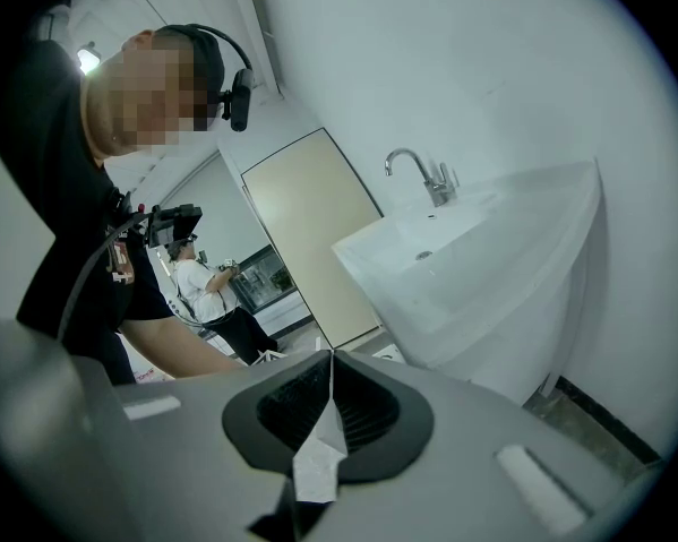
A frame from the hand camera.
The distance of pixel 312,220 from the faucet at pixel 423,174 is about 93cm.
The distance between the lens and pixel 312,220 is 132cm.
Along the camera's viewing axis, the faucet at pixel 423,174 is 55cm out.
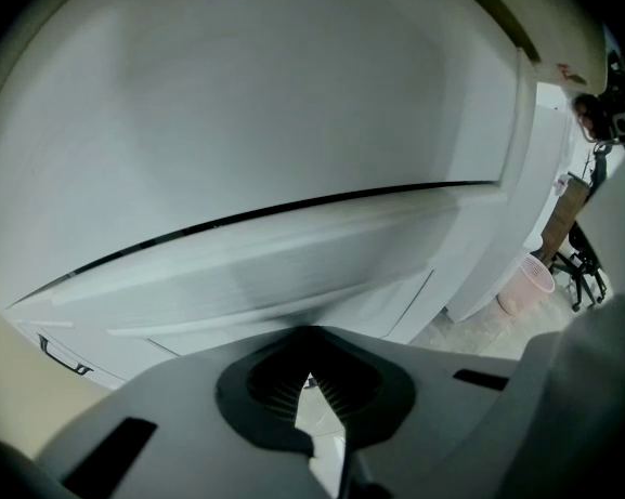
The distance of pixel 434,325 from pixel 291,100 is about 92cm.
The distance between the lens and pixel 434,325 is 63cm.
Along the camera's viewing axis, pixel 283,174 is 5cm out.
